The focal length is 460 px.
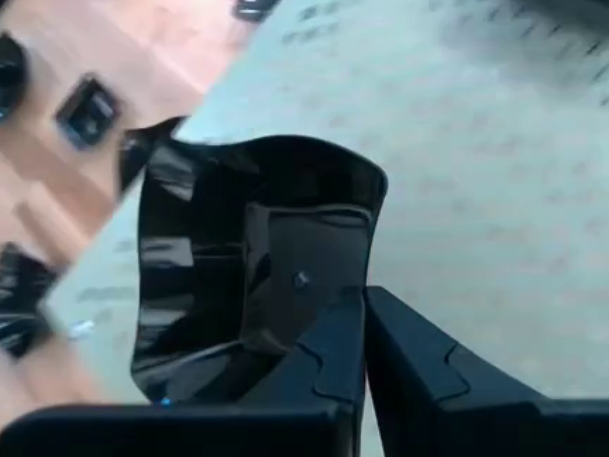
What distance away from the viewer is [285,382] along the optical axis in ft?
0.20

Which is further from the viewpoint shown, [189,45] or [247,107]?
[189,45]

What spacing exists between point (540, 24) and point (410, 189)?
0.487ft

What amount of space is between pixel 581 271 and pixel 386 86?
0.628 feet

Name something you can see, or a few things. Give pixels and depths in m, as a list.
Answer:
- board [542,210]: 0.294 m

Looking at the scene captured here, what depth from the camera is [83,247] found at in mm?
445

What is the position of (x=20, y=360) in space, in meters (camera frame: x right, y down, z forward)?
(-0.272, 0.126, 0.449)

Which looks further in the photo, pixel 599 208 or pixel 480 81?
pixel 480 81

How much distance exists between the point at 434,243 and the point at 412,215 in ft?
0.09

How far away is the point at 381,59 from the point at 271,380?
1.117ft

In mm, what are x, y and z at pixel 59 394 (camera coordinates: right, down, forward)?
(-221, 150, 422)

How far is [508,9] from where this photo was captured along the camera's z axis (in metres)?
0.33

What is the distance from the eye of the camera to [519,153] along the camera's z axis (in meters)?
0.31

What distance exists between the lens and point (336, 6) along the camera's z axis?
0.21 m

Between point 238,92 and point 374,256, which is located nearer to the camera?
point 238,92

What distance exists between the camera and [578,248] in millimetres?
282

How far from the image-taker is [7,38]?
51.3 cm

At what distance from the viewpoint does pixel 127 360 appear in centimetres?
21.4
